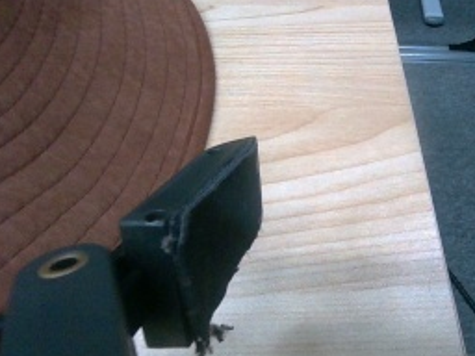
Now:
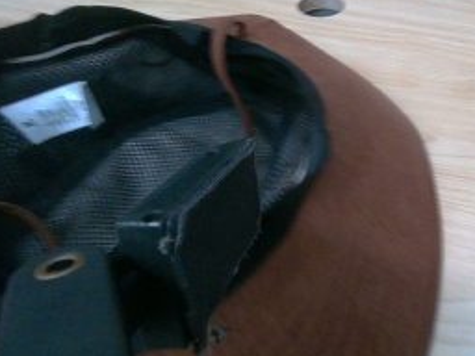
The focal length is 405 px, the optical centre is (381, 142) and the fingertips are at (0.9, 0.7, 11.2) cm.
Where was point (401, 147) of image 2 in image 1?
[158, 7]
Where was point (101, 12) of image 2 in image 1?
out of view
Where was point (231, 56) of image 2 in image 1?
out of view
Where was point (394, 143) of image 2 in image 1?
[145, 2]
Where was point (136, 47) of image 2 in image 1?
out of view
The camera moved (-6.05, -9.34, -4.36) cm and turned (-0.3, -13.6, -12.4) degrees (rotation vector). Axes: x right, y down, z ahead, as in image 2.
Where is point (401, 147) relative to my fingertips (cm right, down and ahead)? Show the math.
Same point in image 1: (158, 7)
Lens distortion: small
Corrected for the turn = (158, 7) rotated by (0.3, 13.6, 12.4) degrees = (300, -15)
Shift in y = -15 - 147 = -162 px
Pixels from centre = -15 - 142 = -157 px
Depth = (focal length × move down - pixels from centre × move ahead) / shift = (405 × (-9.34) - (-157) × (-4.36)) / (-162) = (-3782.7 - 684.52) / (-162) = -4467.22 / (-162) = 27.6 cm
Right of the camera = (x - centre x) × depth / focal length = (401 - 381) × 27.6 / 405 = 1.4 cm
Down from the camera = (y - centre y) × depth / focal length = (147 - 142) × 27.6 / 405 = 0.3 cm
Offset = (right, down, depth) - fingertips = (1.4, 0.3, 27.6) - (0.9, 0.7, 11.2) = (0.5, -0.4, 16.4) cm
Between the fingers? no
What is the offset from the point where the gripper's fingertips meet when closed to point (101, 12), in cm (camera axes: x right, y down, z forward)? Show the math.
Same point in image 1: out of view, so can't triangulate
Estimated depth ≈ 23.2 cm
Right of the camera ≈ -16.3 cm
Down from the camera ≈ -7.6 cm
Offset = (right, down, depth) - fingertips = (-16.3, -7.6, 23.2) - (0.9, 0.7, 11.2) = (-17.2, -8.3, 12.0) cm
Between the fingers? no
